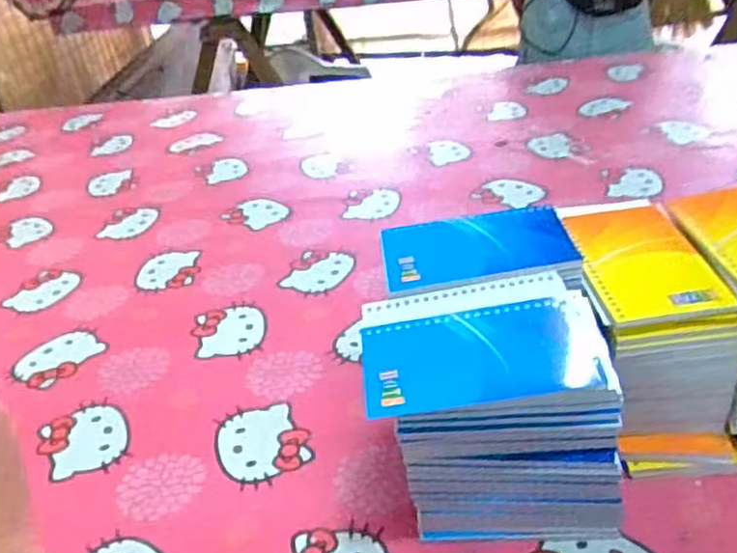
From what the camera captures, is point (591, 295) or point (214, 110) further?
point (214, 110)

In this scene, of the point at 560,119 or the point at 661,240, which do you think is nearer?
the point at 661,240

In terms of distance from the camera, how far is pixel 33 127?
1.27 metres

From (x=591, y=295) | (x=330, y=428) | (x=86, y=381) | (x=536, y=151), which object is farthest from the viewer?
(x=536, y=151)

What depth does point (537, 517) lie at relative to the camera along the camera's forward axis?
451mm

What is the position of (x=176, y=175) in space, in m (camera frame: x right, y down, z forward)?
(-0.279, -0.147, 1.021)

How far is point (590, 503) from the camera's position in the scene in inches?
17.40

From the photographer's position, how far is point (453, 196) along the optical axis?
874mm

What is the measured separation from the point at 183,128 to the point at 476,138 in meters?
0.50

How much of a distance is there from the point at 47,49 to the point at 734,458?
2.39 meters

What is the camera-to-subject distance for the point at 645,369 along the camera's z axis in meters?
0.47

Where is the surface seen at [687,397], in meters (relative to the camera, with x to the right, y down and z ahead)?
(0.217, 0.082, 0.472)

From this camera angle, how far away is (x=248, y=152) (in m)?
1.06

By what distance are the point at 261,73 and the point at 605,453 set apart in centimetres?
219.9

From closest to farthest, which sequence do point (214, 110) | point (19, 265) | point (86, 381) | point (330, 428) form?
1. point (330, 428)
2. point (86, 381)
3. point (19, 265)
4. point (214, 110)

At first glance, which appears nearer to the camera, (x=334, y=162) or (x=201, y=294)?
(x=201, y=294)

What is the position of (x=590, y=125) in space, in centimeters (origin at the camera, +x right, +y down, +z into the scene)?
(32.0, -21.7, 100.4)

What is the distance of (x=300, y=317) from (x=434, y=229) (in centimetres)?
22.9

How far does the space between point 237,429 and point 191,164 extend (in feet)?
1.87

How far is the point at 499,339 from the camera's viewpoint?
0.42m

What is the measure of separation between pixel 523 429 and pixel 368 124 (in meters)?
0.77

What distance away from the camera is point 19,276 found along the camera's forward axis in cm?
83.5

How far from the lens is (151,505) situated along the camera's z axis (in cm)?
53.0
